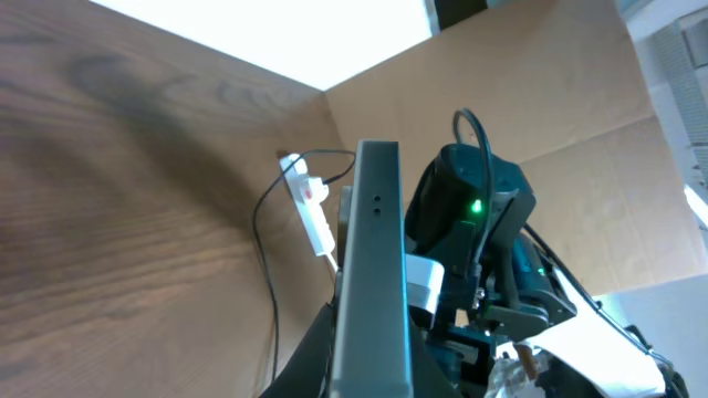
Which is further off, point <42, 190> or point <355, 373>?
point <42, 190>
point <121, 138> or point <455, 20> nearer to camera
point <121, 138>
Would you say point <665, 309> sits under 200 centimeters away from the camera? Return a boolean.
False
